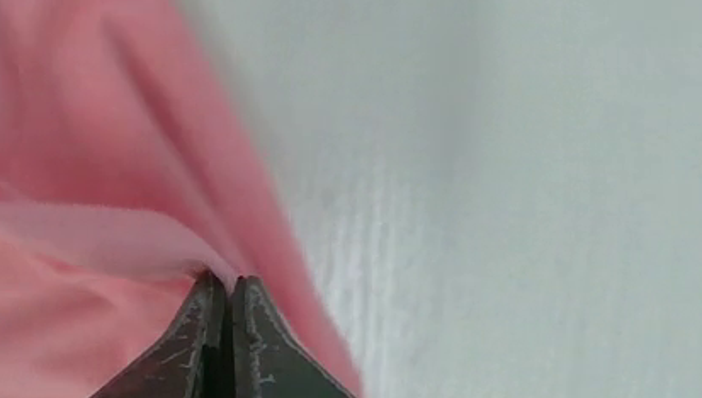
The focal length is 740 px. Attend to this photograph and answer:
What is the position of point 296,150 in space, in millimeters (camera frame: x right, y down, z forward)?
(-14, -12, 187)

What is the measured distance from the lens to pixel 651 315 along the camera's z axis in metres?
0.215

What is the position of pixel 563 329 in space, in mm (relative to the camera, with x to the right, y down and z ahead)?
(57, 35, 210)

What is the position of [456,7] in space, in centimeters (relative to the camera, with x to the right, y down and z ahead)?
(2.6, -4.9, 19.1)

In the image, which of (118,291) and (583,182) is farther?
(583,182)

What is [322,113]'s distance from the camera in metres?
0.187

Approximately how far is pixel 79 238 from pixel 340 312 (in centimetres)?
7.0

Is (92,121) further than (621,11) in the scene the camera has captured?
No

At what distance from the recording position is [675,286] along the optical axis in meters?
0.215

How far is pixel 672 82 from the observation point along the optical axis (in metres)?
0.207

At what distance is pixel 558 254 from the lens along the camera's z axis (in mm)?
206

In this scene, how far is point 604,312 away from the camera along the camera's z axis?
0.211 m

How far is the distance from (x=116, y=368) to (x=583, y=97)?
0.140 metres

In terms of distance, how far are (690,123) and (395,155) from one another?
0.266 ft

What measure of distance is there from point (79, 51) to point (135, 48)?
0.53 inches

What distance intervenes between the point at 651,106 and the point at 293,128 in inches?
3.78

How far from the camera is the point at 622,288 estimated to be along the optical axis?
21.2 centimetres

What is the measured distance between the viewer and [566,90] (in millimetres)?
201

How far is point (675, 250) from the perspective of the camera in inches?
8.41
